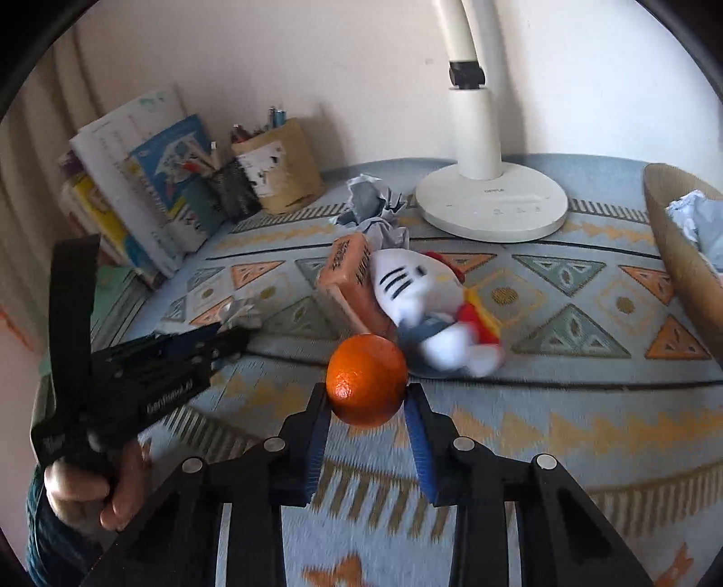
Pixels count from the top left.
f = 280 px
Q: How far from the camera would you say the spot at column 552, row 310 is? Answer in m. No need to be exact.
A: 0.15 m
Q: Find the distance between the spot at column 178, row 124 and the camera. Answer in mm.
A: 288 mm
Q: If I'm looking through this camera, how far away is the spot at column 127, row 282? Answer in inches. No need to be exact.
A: 13 in
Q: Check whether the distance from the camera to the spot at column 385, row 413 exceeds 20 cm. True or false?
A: false
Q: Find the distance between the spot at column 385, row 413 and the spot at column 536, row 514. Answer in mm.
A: 72 mm
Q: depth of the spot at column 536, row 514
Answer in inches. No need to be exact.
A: 2 in
